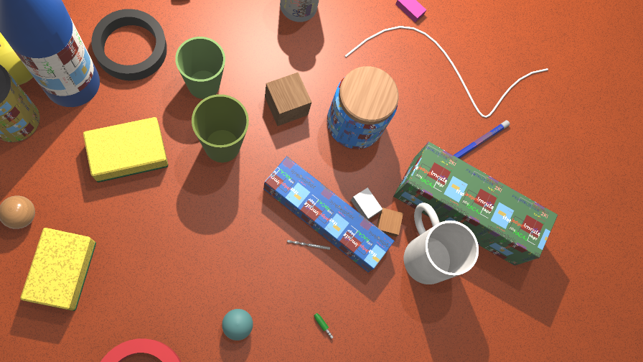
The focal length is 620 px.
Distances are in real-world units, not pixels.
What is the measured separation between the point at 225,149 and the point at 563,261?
51.2cm

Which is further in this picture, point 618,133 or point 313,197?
point 618,133

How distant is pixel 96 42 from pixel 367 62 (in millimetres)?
395

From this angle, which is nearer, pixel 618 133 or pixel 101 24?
pixel 101 24

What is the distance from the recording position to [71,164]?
84.5 cm

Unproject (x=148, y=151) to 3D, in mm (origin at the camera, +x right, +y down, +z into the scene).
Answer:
(-231, -39, 828)

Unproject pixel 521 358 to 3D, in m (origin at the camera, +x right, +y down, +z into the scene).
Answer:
(0.276, 0.245, 0.853)

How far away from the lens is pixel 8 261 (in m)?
0.80

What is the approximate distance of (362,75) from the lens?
32.12 inches

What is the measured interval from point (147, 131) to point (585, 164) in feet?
2.13

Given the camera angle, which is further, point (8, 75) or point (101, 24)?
point (101, 24)

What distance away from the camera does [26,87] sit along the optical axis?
2.842ft

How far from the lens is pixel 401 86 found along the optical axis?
941mm

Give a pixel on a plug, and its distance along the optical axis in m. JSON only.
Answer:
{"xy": [322, 324], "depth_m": 0.823}

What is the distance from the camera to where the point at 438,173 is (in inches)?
32.55

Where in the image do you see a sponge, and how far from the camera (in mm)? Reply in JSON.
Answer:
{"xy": [125, 149], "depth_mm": 825}

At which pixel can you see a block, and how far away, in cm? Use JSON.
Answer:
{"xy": [288, 98], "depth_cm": 85.9}

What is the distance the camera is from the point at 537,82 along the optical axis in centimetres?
97.3

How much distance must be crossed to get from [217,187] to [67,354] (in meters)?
0.29

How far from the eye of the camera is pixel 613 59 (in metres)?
1.00
